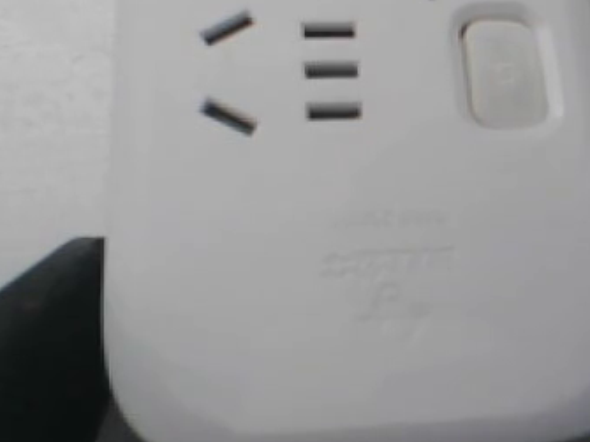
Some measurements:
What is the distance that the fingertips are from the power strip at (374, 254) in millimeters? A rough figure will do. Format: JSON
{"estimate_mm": 13}
